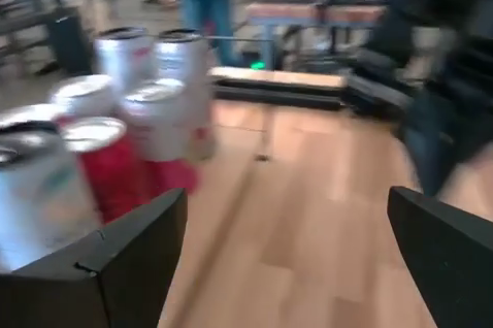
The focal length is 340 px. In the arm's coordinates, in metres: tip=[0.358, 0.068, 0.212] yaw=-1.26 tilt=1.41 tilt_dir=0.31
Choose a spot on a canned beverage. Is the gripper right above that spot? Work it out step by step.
Canned beverage: pixel (85, 95)
Spot straight below the gripper: below the image
Error right in the image ~ -0.185 m
Error up in the image ~ 0.223 m
Image right, in the arm's axes = (cos(yaw), sin(yaw)) = (cos(-1.26), sin(-1.26)) = (0.306, -0.952)
Image up, in the arm's axes = (-sin(yaw), cos(yaw)) = (0.952, 0.306)
Move = error right * image right + error up * image up = -0.185 * (0.306, -0.952) + 0.223 * (0.952, 0.306) = (0.156, 0.244) m
Goal = tip + move = (0.358, 0.068) + (0.156, 0.244) = (0.514, 0.312) m
Distance to move = sqrt(0.156**2 + 0.244**2) = 0.290 m
Lined up (within 0.02 m)? 0.290 >= 0.02, so no
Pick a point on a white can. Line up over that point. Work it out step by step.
White can: pixel (156, 102)
Spot straight below the gripper: below the image
Error right in the image ~ -0.109 m
Error up in the image ~ 0.206 m
Image right, in the arm's axes = (cos(yaw), sin(yaw)) = (cos(-1.26), sin(-1.26)) = (0.306, -0.952)
Image up, in the arm's axes = (-sin(yaw), cos(yaw)) = (0.952, 0.306)
Move = error right * image right + error up * image up = -0.109 * (0.306, -0.952) + 0.206 * (0.952, 0.306) = (0.163, 0.167) m
Goal = tip + move = (0.358, 0.068) + (0.163, 0.167) = (0.521, 0.235) m
Distance to move = sqrt(0.163**2 + 0.167**2) = 0.233 m
Already lined up (within 0.02 m)? 0.233 >= 0.02, so no
